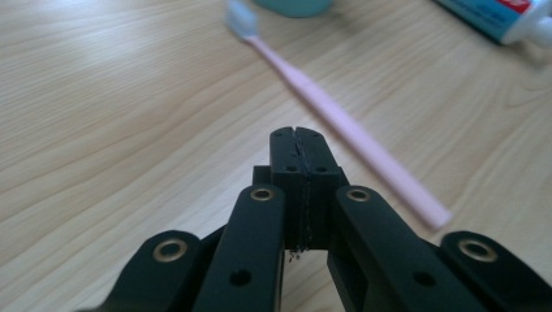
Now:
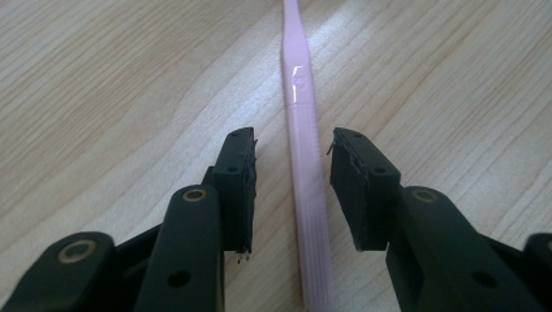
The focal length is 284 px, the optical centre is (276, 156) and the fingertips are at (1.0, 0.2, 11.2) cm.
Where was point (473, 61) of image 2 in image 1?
[402, 106]
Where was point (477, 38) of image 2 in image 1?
[402, 93]
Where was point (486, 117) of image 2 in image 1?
[417, 141]
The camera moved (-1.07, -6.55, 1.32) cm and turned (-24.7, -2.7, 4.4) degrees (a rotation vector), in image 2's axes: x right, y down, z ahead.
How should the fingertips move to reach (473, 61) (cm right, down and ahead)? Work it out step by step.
In image 1: (402, 106)
Lens distortion: small
Corrected for the turn = (402, 106) rotated by (24.7, 2.7, -4.4) degrees = (437, -58)
Shift in y = -58 - 61 = -119 px
Pixels from centre = -58 - 156 = -214 px
Depth = (focal length · move down - pixels from centre · move ahead) / shift = (284 · (-6.55) - (-214) · 1.32) / (-119) = (-1860.2 - (-282.48)) / (-119) = -1577.72 / (-119) = 13.3 cm
Right of the camera ≈ 9.4 cm
Down from the camera ≈ -4.5 cm
Offset = (right, down, depth) - fingertips = (9.4, -4.5, 13.3) - (1.0, 0.2, 11.2) = (8.4, -4.7, 2.1) cm
Is that point where the fingertips would close? no
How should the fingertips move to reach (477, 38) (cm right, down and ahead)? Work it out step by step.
In image 1: (402, 93)
Lens distortion: small
Corrected for the turn = (402, 93) rotated by (24.7, 2.7, -4.4) degrees = (439, -78)
Shift in y = -78 - 38 = -116 px
Pixels from centre = -78 - 156 = -234 px
Depth = (focal length · move down - pixels from centre · move ahead) / shift = (284 · (-6.55) - (-234) · 1.32) / (-116) = (-1860.2 - (-308.88)) / (-116) = -1551.32 / (-116) = 13.4 cm
Right of the camera ≈ 9.6 cm
Down from the camera ≈ -5.7 cm
Offset = (right, down, depth) - fingertips = (9.6, -5.7, 13.4) - (1.0, 0.2, 11.2) = (8.6, -5.9, 2.2) cm
Is that point where the fingertips would close? no
